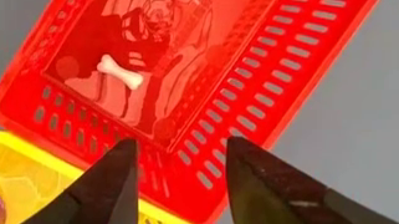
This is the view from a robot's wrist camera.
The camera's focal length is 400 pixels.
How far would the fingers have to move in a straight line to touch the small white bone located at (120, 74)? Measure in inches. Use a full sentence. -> The gap between the jaw tips and the small white bone located at (120, 74) is about 4.3in.
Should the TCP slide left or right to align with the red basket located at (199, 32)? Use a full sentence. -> The side of the gripper that the red basket located at (199, 32) is on is the right.
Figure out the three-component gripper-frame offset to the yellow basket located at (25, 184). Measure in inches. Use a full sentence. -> For the jaws to reach the yellow basket located at (25, 184), they need to travel 2.9in left, 2.7in down and 3.6in forward.
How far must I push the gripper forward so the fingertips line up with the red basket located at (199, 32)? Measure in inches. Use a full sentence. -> The red basket located at (199, 32) lies ahead of the gripper tips, along the gripper axis, by 4.8in.
